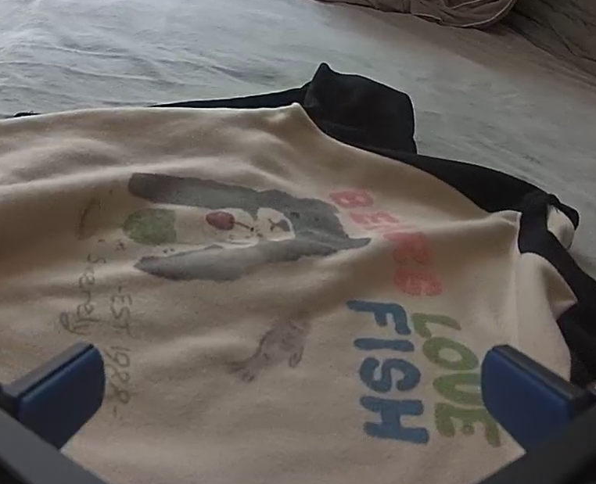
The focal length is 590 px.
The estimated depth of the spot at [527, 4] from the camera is 114 centimetres.
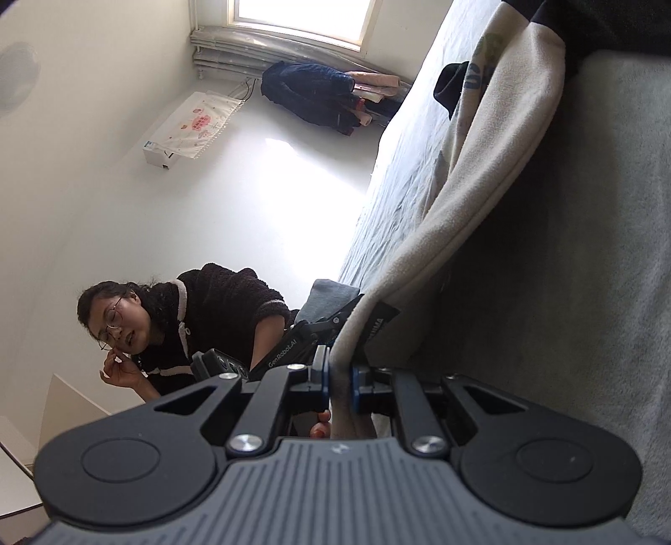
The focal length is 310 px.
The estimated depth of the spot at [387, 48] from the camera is 206 centimetres.
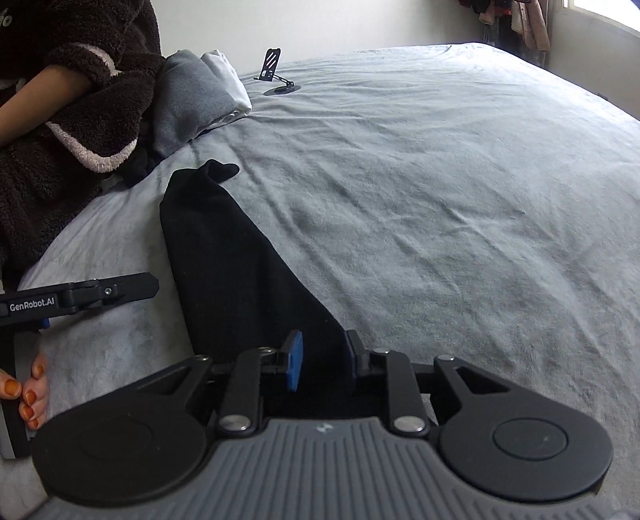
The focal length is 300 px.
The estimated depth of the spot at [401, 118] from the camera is 39 centimetres.
